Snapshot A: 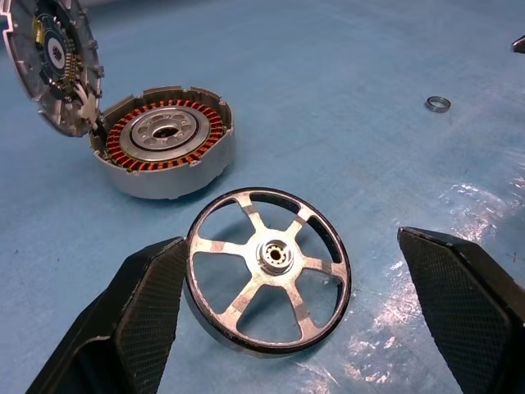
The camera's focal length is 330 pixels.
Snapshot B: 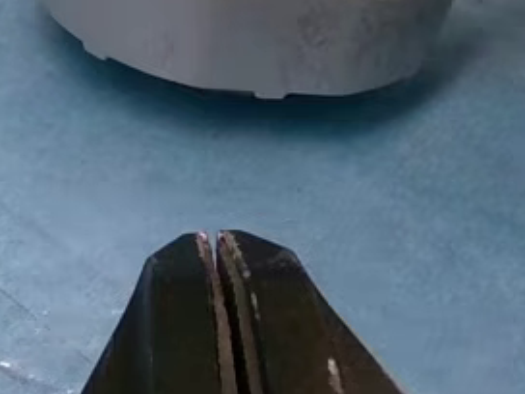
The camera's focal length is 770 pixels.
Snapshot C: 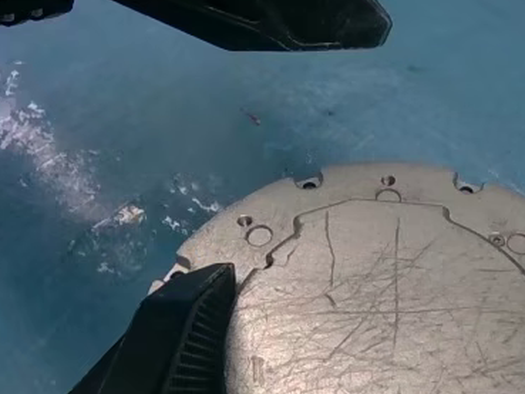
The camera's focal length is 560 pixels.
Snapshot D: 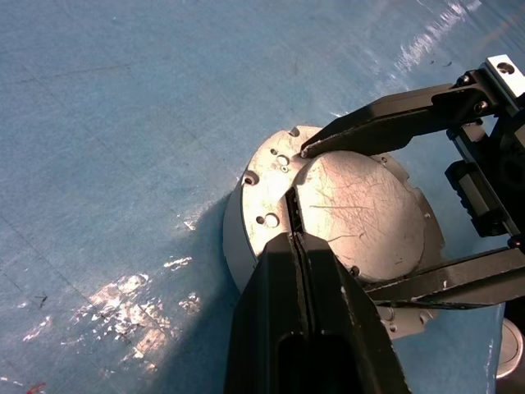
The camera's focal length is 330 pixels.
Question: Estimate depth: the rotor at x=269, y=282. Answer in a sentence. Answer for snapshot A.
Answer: It's about 15.0 cm away.

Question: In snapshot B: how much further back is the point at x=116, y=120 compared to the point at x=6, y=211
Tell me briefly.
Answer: Approximately 2.5 cm.

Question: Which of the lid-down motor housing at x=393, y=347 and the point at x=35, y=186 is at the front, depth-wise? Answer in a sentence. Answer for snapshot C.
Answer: The lid-down motor housing at x=393, y=347 sits closer.

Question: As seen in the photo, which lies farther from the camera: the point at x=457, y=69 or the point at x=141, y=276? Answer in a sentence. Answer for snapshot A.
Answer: The point at x=457, y=69, it's more distant.

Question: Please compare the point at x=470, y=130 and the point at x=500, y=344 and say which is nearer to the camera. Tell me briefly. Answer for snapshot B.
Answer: the point at x=500, y=344

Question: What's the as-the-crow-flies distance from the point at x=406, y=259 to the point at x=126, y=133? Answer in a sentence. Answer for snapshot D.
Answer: It comes to 12.6 cm.

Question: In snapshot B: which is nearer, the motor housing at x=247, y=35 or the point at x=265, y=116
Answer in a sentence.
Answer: That's the motor housing at x=247, y=35.

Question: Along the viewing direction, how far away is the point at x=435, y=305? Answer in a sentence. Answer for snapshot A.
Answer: I'd estimate 8.7 cm.

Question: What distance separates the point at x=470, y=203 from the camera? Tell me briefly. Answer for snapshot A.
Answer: 25.0 cm, roughly.

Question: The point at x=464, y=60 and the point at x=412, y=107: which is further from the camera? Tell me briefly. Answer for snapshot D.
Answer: Farther: the point at x=464, y=60

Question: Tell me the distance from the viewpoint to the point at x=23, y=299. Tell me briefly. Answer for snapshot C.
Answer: 16.1 cm from the camera.

